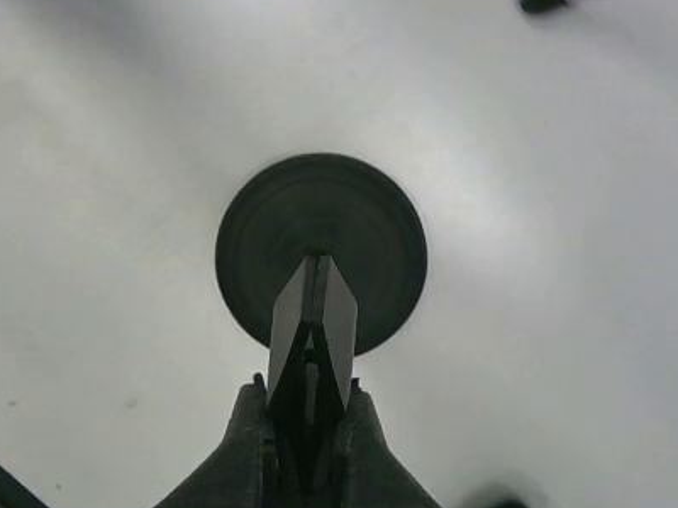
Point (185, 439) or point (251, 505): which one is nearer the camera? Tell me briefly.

Of point (185, 439) and point (251, 505), nearest the camera position is point (251, 505).

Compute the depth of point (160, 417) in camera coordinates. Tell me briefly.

The depth of point (160, 417) is 37.2 cm.

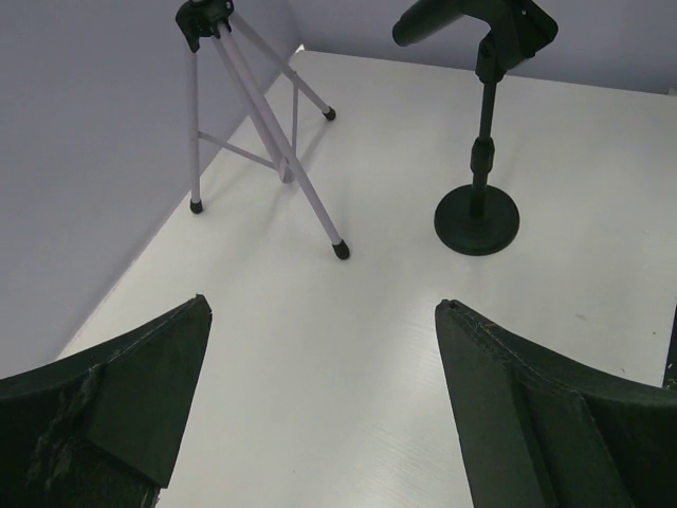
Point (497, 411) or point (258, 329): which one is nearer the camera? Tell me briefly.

Of point (497, 411) and point (258, 329), nearest the camera position is point (497, 411).

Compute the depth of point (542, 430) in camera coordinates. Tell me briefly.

The depth of point (542, 430) is 7.4 cm.

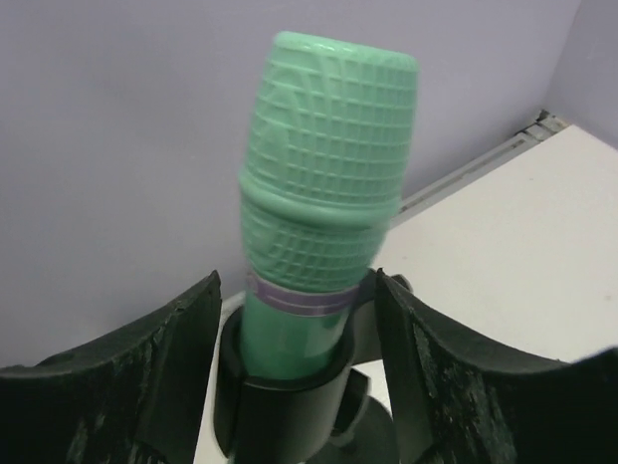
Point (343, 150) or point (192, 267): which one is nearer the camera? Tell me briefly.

Of point (343, 150) and point (192, 267), nearest the camera position is point (343, 150).

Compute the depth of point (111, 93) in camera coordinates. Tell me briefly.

The depth of point (111, 93) is 31.0 cm.

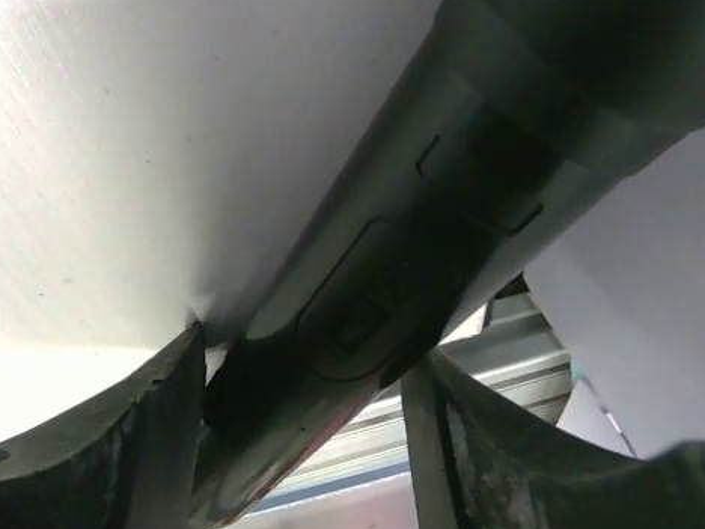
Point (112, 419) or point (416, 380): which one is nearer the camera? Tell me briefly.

Of point (112, 419) and point (416, 380), nearest the camera position is point (112, 419).

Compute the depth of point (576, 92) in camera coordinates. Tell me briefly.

The depth of point (576, 92) is 7.1 cm.

